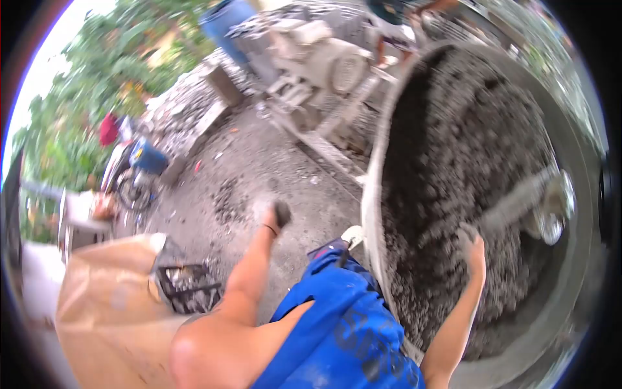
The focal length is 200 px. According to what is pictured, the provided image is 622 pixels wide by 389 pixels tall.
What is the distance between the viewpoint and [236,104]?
1.887 m

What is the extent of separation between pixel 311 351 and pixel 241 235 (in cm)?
165.4

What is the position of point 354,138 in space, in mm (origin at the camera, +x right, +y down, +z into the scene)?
(288, -393, 1192)

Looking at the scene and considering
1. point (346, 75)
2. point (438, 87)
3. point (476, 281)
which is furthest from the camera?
point (346, 75)

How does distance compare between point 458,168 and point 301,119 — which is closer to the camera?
point 458,168

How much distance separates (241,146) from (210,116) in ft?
1.971

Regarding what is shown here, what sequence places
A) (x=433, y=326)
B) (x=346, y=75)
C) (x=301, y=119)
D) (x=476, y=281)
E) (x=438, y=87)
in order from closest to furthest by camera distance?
(x=476, y=281) → (x=438, y=87) → (x=433, y=326) → (x=346, y=75) → (x=301, y=119)

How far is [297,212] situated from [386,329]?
1.342 meters

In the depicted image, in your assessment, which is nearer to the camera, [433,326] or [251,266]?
[251,266]

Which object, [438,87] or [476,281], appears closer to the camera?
[476,281]

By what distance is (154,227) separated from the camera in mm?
2015

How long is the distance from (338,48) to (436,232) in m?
0.748

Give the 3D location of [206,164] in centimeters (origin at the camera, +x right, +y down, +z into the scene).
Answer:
(-109.3, -39.5, 194.4)

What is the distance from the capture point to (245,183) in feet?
5.750

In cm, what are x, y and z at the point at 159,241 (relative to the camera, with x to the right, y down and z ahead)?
(-82.5, 22.0, 87.3)

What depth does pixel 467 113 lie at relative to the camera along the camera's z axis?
401 millimetres

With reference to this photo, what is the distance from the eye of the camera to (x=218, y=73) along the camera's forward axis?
1.433 meters

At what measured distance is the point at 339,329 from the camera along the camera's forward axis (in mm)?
195

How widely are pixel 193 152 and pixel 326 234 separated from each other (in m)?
1.648

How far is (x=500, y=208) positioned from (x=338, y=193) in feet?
3.807

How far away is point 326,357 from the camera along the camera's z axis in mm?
160

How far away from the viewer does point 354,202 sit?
1.471 metres

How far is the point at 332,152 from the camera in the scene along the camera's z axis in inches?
39.39
